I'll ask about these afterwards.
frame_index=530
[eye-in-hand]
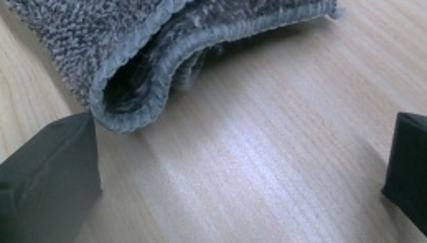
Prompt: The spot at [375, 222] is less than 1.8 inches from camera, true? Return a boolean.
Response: False

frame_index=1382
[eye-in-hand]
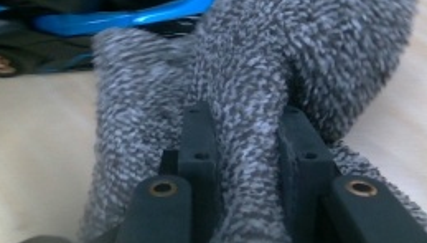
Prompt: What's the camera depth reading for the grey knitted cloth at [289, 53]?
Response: Its depth is about 3.1 inches.

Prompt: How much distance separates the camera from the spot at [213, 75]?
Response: Around 3.4 inches.

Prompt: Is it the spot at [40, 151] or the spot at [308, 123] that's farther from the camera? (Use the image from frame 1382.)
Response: It's the spot at [40, 151].

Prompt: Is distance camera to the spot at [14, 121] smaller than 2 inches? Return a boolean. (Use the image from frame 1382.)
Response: False

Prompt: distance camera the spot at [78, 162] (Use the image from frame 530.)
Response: 3.0 inches, roughly.

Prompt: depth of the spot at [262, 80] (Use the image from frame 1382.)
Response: Depth: 3.1 inches.

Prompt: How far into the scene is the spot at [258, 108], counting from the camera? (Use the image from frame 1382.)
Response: Its depth is about 3.0 inches.

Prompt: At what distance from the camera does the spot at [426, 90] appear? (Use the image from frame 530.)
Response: Somewhere near 4.6 inches.

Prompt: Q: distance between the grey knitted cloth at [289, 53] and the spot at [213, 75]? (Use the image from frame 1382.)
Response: I'd say 0.8 inches.

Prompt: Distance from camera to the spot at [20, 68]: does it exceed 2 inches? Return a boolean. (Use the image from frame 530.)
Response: True

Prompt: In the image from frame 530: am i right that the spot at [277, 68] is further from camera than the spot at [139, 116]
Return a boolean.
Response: True

